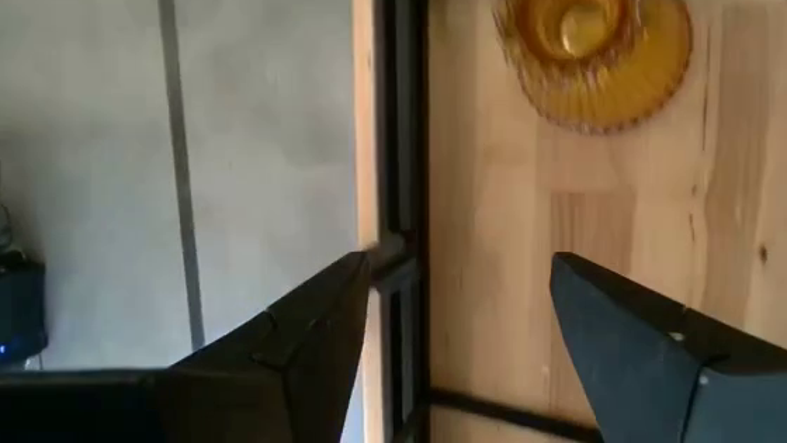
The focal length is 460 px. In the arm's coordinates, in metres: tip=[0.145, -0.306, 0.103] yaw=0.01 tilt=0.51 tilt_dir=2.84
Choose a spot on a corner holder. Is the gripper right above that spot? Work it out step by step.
Corner holder: pixel (593, 28)
Spot straight below the gripper: (563, 185)
Gap right in the image ≈ 0.020 m
Gap up in the image ≈ 0.058 m
Image right, in the arm's axes = (cos(yaw), sin(yaw)) = (cos(0.01), sin(0.01)) = (1.000, 0.010)
Image up, in the arm's axes = (-sin(yaw), cos(yaw)) = (-0.010, 1.000)
Move = gap right * image right + gap up * image up = 0.020 * (1.000, 0.010) + 0.058 * (-0.010, 1.000) = (0.019, 0.058) m
Goal = tip + move = (0.145, -0.306) + (0.019, 0.058) = (0.164, -0.248) m
Distance to move = sqrt(0.019^2 + 0.058^2) = 0.061 m
Lined up (within 0.02 m)? 0.061 >= 0.02, so no
